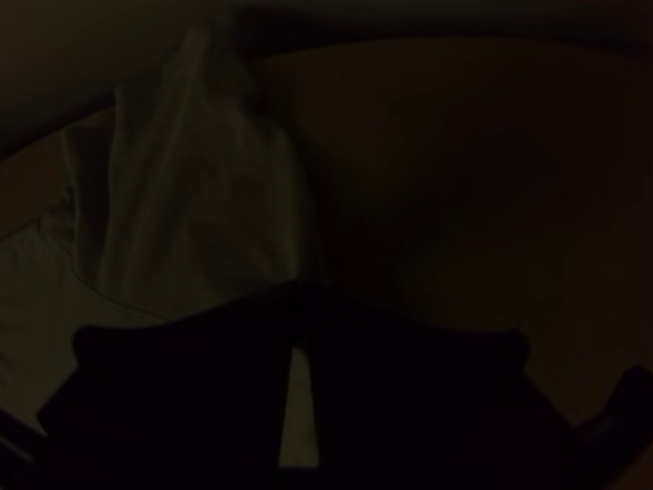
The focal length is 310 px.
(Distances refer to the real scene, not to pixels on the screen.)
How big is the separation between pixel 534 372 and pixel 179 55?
23.5cm

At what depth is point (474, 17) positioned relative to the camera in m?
0.131

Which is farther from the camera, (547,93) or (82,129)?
(82,129)

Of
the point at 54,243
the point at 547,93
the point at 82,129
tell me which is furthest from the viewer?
the point at 54,243

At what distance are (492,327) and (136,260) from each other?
0.161 meters

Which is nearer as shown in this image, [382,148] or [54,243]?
[382,148]

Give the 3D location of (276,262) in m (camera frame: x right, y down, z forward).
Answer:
(-0.019, 0.007, 0.117)

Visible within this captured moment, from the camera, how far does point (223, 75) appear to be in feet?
0.388

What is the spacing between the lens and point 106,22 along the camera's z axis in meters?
0.111

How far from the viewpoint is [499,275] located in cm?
11.8

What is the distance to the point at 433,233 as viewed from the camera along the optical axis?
4.84 inches

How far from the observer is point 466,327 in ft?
0.392

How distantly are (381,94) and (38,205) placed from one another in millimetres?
258

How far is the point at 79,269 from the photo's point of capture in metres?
0.138

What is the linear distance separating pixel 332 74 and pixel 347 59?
0.46 inches

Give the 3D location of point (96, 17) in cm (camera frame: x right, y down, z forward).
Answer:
(-13.2, -12.8, 10.5)

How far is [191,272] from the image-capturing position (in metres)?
0.122

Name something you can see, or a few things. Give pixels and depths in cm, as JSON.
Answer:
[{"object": "sleeve", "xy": [203, 182], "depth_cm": 12.2}]
